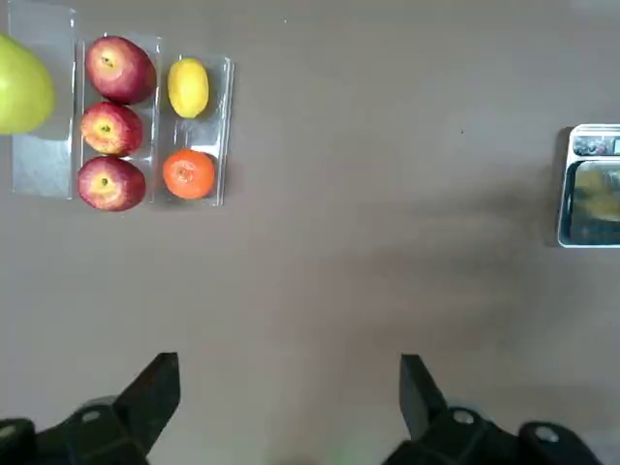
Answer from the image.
Operator: I need the actual distance from the lemon at x=187, y=87 to the larger yellow-green fruit at x=22, y=85, not the on-screen one. I need it in mm.
Robot: 192 millimetres
Operator: Between the larger yellow-green fruit at x=22, y=85 and the lemon at x=187, y=87, which is at greater depth?
Robot: the lemon
Operator: Relative to the camera, is the surface at x=140, y=112 nearer than the surface at x=372, y=350?
Robot: yes
